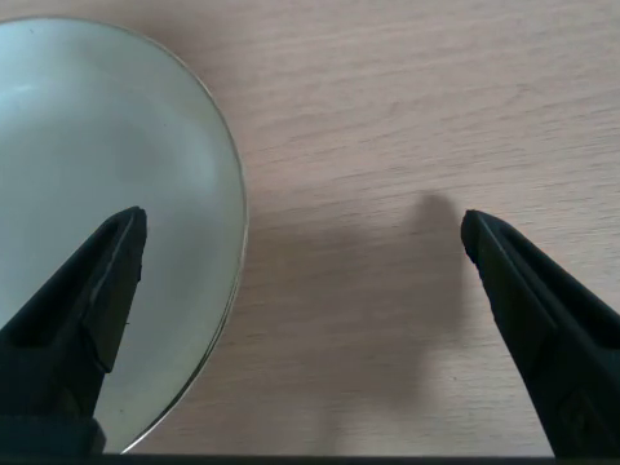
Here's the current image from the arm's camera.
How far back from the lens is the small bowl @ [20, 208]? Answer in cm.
Somewhere near 14.9 cm.
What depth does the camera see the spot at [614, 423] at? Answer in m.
It's 0.069 m away.
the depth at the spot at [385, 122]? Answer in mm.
The camera is 159 mm from the spot at [385, 122].
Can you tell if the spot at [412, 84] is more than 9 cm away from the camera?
Yes
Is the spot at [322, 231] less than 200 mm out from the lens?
Yes
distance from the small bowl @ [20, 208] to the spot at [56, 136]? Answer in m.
Best guess: 0.031 m.
